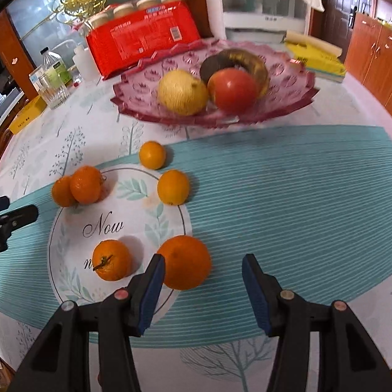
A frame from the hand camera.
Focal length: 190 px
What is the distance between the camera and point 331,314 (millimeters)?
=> Roughly 55 mm from the viewpoint.
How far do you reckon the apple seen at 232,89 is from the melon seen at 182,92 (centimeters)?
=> Roughly 5.9 cm in a straight line.
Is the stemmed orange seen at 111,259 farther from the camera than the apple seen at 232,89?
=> nope
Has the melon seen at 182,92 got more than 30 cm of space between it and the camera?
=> nope
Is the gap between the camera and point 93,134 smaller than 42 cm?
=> yep
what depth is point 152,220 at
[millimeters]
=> 192 mm, roughly.
